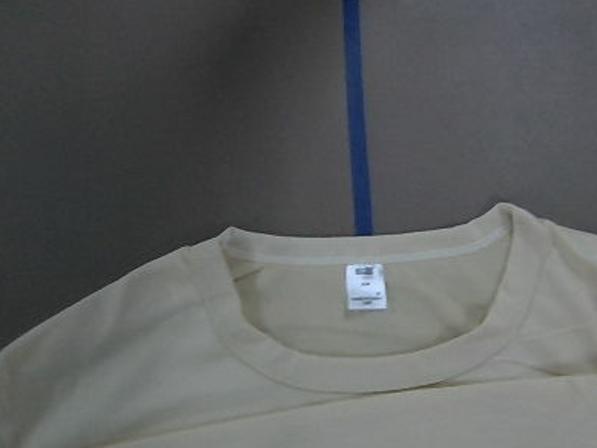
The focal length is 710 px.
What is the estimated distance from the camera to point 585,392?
36.7 centimetres

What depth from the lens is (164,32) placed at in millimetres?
434

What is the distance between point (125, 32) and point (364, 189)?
0.582ft

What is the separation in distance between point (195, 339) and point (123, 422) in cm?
5.5

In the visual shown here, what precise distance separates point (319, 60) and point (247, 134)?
63 millimetres

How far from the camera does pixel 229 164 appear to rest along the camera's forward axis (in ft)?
1.350

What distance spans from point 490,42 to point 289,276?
0.609 feet

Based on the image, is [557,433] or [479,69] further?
[479,69]

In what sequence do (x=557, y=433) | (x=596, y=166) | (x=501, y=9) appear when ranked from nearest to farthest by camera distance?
(x=557, y=433) < (x=596, y=166) < (x=501, y=9)

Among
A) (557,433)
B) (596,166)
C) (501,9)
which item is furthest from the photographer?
(501,9)

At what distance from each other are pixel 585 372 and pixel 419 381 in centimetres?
8.7

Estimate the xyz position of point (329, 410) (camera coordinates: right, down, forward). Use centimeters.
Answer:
(1.6, 9.6, 37.5)

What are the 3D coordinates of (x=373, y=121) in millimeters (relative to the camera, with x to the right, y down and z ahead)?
(44, -60, 411)

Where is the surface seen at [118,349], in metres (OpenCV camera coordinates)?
(-0.095, 0.066, 0.390)

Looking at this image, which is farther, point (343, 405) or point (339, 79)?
point (339, 79)

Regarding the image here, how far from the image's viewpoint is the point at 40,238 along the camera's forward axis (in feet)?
1.344

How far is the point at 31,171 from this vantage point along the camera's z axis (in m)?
0.419

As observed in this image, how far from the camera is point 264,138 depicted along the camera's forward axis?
1.357 ft

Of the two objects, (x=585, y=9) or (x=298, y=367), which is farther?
(x=585, y=9)

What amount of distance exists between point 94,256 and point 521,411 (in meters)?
0.244

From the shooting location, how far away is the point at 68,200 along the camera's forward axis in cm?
41.4

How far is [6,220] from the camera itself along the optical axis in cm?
41.3

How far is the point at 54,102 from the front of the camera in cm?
42.9
